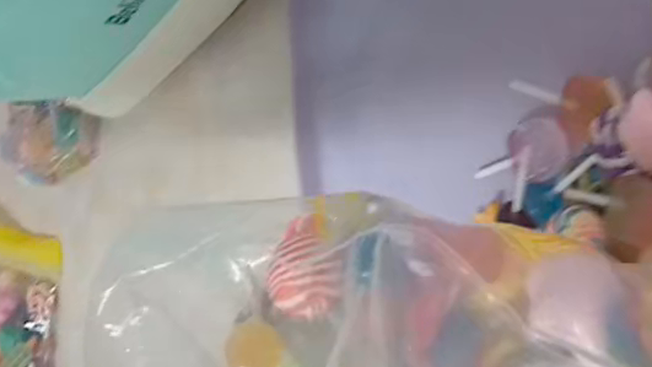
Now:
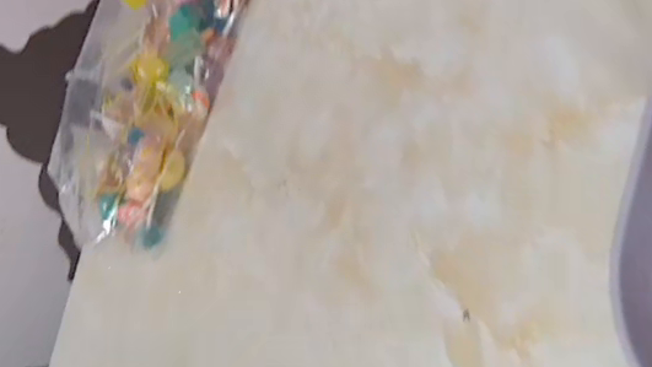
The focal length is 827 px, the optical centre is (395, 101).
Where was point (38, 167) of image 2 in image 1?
out of view
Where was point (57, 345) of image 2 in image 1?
out of view
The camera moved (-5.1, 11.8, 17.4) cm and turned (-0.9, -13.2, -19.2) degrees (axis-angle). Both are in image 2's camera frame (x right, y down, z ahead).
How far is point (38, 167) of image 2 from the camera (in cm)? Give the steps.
In image 1: out of view, so can't triangulate
Depth by eye ≈ 65.1 cm
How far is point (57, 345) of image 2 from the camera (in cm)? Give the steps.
In image 1: out of view, so can't triangulate
Depth by eye ≈ 64.8 cm
